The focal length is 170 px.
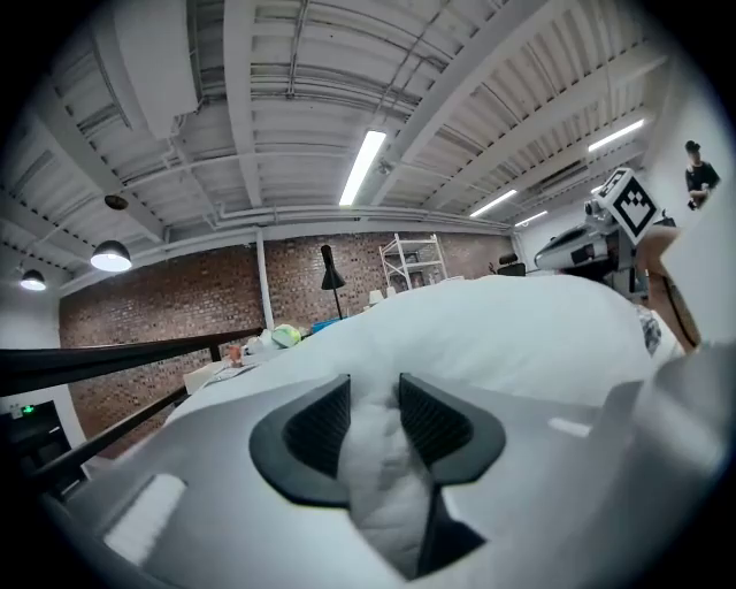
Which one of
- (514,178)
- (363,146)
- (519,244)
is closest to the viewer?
(363,146)

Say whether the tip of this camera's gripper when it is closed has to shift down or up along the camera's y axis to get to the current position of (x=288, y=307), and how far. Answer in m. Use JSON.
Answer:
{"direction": "down", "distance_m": 0.220}

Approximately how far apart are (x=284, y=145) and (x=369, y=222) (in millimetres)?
2084

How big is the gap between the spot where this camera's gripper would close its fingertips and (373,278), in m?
3.13

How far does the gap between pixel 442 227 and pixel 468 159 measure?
188.8 centimetres

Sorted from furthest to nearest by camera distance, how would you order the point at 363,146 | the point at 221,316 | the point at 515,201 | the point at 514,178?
1. the point at 515,201
2. the point at 514,178
3. the point at 221,316
4. the point at 363,146

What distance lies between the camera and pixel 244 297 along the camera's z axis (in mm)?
2332

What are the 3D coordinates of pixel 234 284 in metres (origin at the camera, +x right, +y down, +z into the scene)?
(-2.160, -0.087, 2.294)

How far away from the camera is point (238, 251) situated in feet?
7.85

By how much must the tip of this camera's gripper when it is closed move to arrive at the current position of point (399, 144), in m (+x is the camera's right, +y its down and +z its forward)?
(0.334, -1.941, 1.743)

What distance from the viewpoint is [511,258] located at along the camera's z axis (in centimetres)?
264.7

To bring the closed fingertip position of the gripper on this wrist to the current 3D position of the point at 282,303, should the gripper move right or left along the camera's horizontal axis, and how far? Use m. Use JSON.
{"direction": "left", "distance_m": 1.429}

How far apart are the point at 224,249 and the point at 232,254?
0.19 metres

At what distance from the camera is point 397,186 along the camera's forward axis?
2988 millimetres

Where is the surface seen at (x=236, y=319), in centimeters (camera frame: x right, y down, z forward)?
(-207.2, 44.0, 223.3)

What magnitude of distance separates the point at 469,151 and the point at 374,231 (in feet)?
7.50

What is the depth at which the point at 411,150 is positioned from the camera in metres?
1.77

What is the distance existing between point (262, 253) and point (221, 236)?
0.78 meters

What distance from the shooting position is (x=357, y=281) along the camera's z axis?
10.156 feet

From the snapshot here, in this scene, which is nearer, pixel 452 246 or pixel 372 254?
pixel 372 254

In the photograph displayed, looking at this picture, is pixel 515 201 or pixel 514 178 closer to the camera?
pixel 514 178

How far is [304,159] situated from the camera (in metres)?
1.90

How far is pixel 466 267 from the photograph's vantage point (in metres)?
4.31

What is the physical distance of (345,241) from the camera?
123.89 inches

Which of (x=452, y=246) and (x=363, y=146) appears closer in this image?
(x=363, y=146)

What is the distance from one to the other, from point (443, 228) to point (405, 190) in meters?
1.62

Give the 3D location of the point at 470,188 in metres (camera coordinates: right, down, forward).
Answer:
(2.245, -2.352, 3.366)
